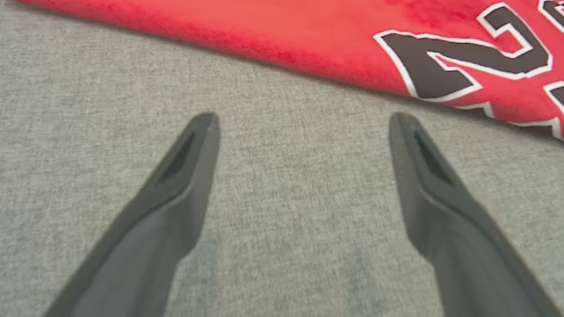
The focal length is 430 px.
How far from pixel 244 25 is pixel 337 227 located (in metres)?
0.095

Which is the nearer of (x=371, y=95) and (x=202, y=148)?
(x=202, y=148)

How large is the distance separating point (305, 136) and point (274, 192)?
0.091ft

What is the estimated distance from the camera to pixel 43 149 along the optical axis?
0.483 ft

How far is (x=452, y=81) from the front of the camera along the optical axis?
17.3cm

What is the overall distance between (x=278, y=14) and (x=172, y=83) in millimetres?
59

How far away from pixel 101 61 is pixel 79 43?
16 mm

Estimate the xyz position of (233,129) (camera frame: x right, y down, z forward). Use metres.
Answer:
(-0.018, -0.011, 0.162)

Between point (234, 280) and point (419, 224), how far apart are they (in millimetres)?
66

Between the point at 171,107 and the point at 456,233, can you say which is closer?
the point at 456,233

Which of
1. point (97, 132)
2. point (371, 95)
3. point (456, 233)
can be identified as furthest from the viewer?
point (371, 95)

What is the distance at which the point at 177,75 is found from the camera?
0.573ft

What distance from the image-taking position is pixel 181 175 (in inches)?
3.43

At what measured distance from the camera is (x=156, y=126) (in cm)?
15.9

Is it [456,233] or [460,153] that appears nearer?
[456,233]

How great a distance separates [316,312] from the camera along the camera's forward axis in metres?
0.130

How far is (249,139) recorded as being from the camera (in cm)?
16.0

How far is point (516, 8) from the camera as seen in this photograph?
7.69 inches

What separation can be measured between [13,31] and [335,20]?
0.462 feet

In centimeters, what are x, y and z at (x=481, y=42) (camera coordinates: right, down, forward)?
(9.0, -5.2, 18.7)

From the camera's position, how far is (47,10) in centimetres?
19.0

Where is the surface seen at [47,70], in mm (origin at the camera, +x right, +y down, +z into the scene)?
(-93, -35, 168)

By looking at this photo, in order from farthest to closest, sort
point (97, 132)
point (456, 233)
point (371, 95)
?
point (371, 95)
point (97, 132)
point (456, 233)
